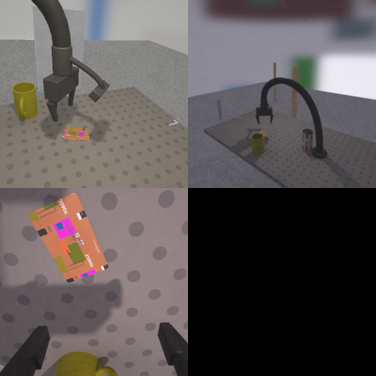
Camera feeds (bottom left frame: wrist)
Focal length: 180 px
Tell me the distance from the viewpoint to the card at (69,238).
=> 19.3 cm
Let me know the depth of the surface at (80,313).
=> 24.6 cm
What distance is the surface at (126,258) from the camera at?
=> 20.4 cm
Which sits further from the lens, the surface at (59,225) or the surface at (164,299)?
=> the surface at (164,299)
I'd like to know the distance between the card at (69,238) and the surface at (59,225).
=> 1.6 cm
